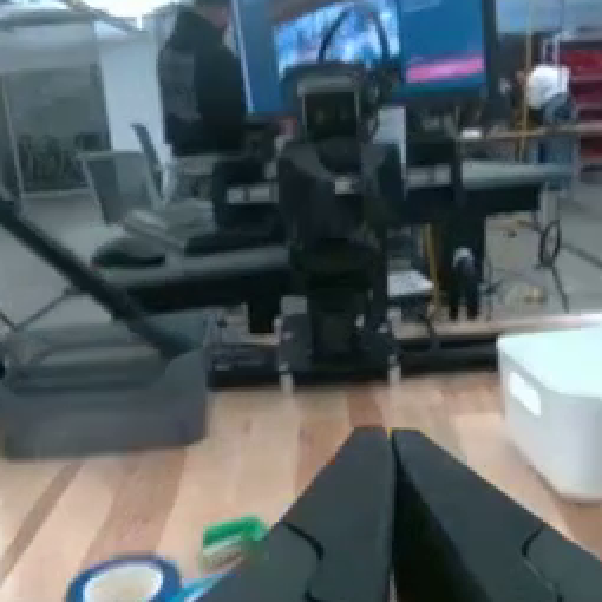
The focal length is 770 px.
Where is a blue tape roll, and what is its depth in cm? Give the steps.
Position in the image: (123, 586)
Edges: (68, 586), (177, 583)
Size in pixels = √((177 − 68)² + (586 − 583)²) = 109 px
True size ≈ 6.0 cm
Distance from the camera = focal length × true size ÷ size in pixels = 770 × 6.0 ÷ 109 = 42.4 cm
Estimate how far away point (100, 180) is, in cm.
352.4
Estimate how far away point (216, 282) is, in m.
1.054
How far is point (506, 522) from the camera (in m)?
0.073
